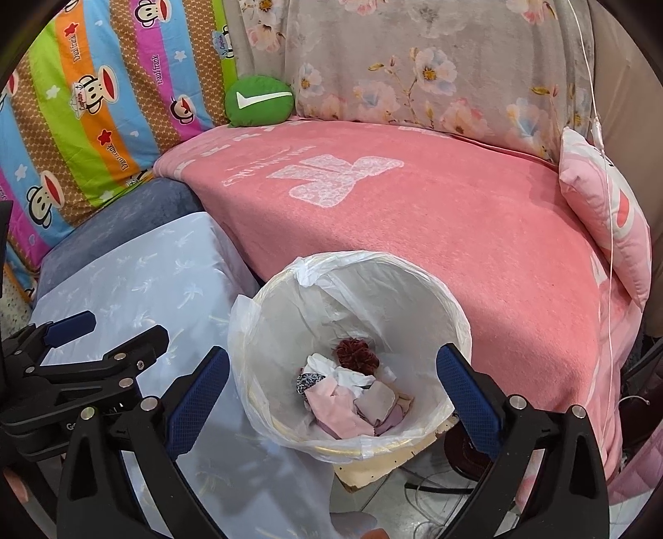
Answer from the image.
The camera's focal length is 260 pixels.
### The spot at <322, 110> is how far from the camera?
About 99.3 centimetres.

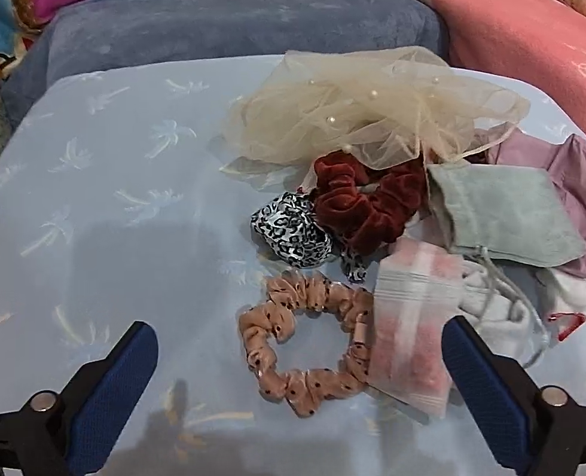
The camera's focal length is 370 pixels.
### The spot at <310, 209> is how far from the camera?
About 20.6 centimetres.

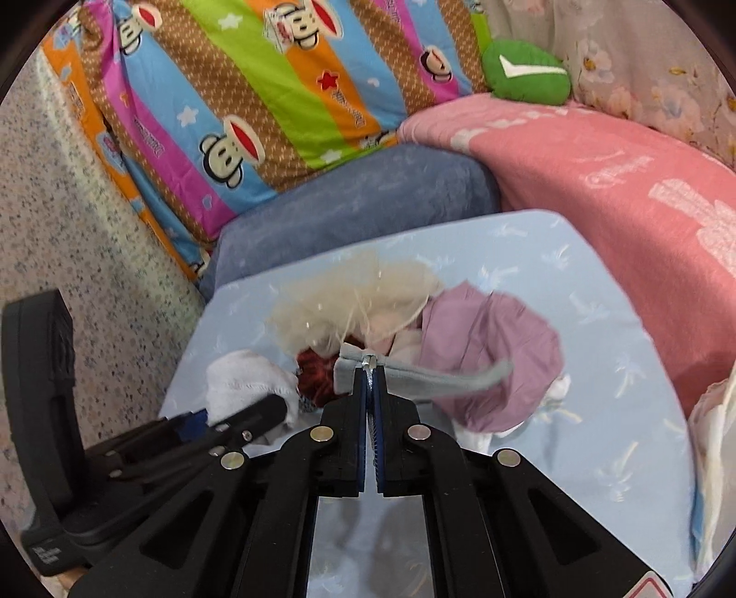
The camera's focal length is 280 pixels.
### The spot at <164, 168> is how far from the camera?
About 58.3 centimetres.

